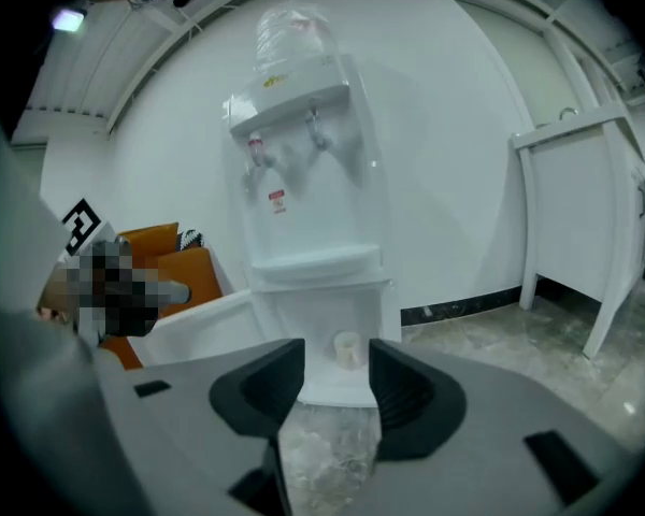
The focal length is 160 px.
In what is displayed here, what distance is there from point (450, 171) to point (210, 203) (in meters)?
1.106

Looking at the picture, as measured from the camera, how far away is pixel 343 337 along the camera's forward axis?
451 millimetres

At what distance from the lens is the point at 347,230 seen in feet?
0.913

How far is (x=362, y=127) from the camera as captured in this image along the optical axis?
0.215 meters

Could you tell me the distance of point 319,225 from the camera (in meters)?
0.290

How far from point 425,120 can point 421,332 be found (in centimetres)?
87.8

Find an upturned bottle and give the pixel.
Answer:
(292, 34)

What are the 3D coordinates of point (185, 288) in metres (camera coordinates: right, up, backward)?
(-0.174, -0.038, -0.172)

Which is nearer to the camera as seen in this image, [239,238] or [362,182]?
[362,182]

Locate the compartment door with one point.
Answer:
(196, 314)

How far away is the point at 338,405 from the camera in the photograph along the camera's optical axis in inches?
13.80

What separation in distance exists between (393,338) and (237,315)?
0.345m

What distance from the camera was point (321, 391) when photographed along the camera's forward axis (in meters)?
0.384

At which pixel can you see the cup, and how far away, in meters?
[345, 350], 0.434 meters

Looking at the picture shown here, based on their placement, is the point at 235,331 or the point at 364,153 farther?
the point at 235,331

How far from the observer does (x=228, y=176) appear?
0.295 meters

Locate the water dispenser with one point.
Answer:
(309, 212)

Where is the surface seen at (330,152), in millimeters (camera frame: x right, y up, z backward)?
(12, 188, -259)

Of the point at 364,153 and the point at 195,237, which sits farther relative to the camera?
the point at 195,237

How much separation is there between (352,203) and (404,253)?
427 mm

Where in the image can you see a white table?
[587, 201]

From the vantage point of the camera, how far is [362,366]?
0.425 m
